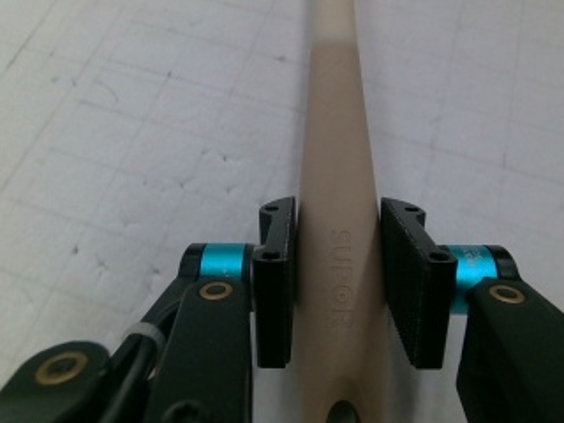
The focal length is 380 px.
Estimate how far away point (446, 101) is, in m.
0.13
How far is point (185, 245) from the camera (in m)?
0.11
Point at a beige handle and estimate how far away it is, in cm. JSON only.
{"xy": [341, 349], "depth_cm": 7.6}
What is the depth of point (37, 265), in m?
0.11
